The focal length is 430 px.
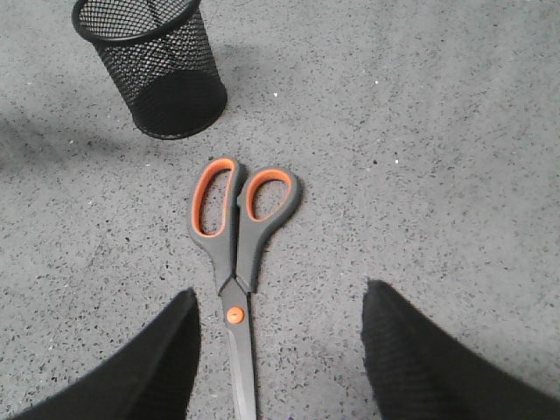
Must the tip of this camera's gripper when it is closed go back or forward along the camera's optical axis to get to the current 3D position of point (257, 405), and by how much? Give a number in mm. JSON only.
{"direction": "forward", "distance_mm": 113}

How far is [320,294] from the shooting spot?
260 mm

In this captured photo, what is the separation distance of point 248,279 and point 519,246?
16.5cm

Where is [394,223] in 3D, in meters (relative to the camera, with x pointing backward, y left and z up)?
(-0.281, -0.073, -0.015)

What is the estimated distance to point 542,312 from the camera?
0.237 meters

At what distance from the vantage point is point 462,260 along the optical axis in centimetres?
26.1

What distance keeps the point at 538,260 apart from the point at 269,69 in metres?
0.261

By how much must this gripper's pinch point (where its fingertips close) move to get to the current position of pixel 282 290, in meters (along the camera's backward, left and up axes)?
(-0.148, 0.001, -0.024)

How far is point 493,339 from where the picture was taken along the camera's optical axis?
0.764 feet

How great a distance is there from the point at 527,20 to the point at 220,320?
0.361 meters

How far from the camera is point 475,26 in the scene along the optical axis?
1.257ft

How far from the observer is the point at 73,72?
16.62 inches

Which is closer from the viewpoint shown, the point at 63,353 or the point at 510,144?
the point at 63,353

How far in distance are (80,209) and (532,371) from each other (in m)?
0.308

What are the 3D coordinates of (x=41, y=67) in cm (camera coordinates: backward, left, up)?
(-43.3, 24.2, 13.3)

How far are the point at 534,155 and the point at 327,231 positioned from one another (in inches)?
5.99

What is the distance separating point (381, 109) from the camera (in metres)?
0.341

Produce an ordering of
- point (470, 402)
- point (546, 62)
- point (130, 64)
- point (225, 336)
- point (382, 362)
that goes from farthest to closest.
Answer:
point (546, 62)
point (130, 64)
point (225, 336)
point (382, 362)
point (470, 402)

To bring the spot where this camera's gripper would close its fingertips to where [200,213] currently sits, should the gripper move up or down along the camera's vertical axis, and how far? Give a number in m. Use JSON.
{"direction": "up", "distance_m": 0.023}

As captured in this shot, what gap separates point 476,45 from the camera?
368 mm

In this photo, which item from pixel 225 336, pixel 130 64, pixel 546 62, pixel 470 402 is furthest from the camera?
pixel 546 62

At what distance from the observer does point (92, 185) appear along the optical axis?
0.334 meters

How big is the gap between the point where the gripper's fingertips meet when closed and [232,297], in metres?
0.149

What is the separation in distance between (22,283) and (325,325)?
207 millimetres

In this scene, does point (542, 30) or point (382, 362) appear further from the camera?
point (542, 30)

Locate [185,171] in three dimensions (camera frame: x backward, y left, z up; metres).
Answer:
(-0.331, 0.075, 0.023)

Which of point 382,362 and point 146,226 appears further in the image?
point 146,226
